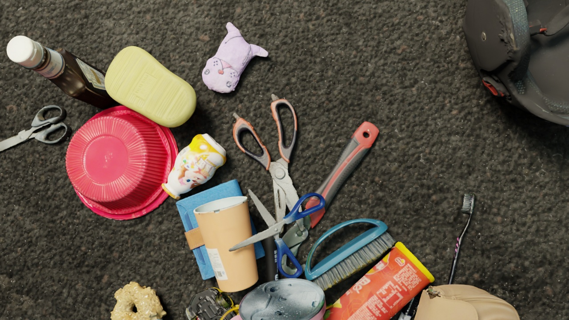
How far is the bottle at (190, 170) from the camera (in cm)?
64.1
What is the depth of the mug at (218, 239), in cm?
58.7
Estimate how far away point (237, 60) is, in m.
0.645
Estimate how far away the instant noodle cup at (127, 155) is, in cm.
65.6
